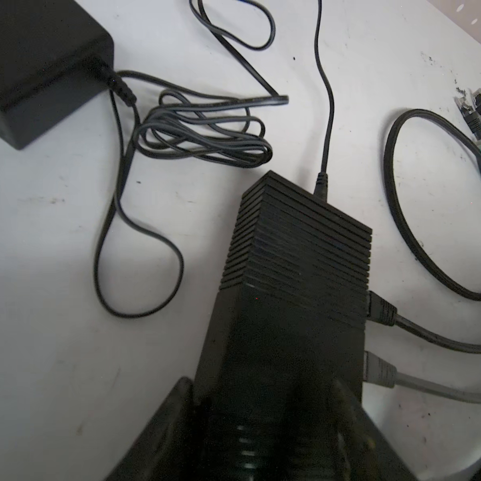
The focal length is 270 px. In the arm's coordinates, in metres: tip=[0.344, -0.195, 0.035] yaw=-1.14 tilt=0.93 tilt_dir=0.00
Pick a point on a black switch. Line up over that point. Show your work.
Black switch: at (296, 249)
Spot straight below the gripper: (257, 391)
Error right in the picture ≈ 0.015 m
Error up in the picture ≈ 0.048 m
Picture right, in the arm's axes = (cos(yaw), sin(yaw)) = (cos(-1.14), sin(-1.14)) = (0.418, -0.909)
Picture up, in the arm's axes = (-sin(yaw), cos(yaw)) = (0.909, 0.418)
Move = error right × picture right + error up × picture up = 0.015 × (0.418, -0.909) + 0.048 × (0.909, 0.418) = (0.050, 0.006) m
Goal = tip + move = (0.344, -0.195) + (0.050, 0.006) = (0.394, -0.189) m
Distance to move = √(0.050² + 0.006²) = 0.050 m
Lined up before moving (within 0.02 m)? 0.050 ≥ 0.02, so no
